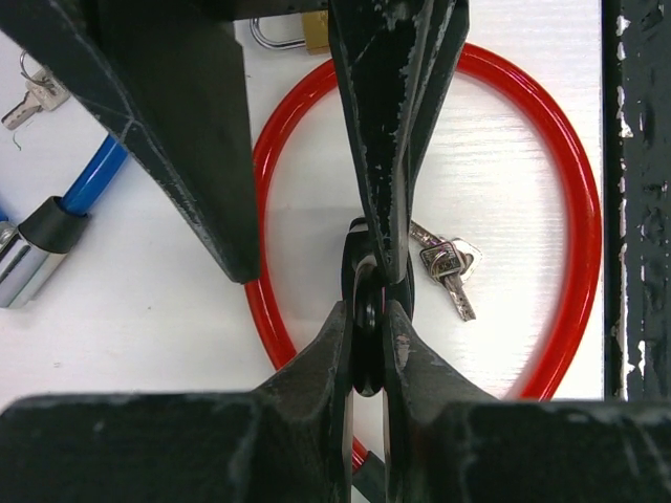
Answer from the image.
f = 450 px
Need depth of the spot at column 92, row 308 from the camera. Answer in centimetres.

About 25.3 centimetres.

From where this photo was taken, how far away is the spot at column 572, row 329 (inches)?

About 7.6 inches.

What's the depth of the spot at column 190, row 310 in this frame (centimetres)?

About 24.1 centimetres.

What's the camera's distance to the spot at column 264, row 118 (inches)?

About 9.2 inches.

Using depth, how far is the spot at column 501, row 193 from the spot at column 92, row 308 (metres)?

About 0.220 metres.

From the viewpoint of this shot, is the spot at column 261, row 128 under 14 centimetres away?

Nope.

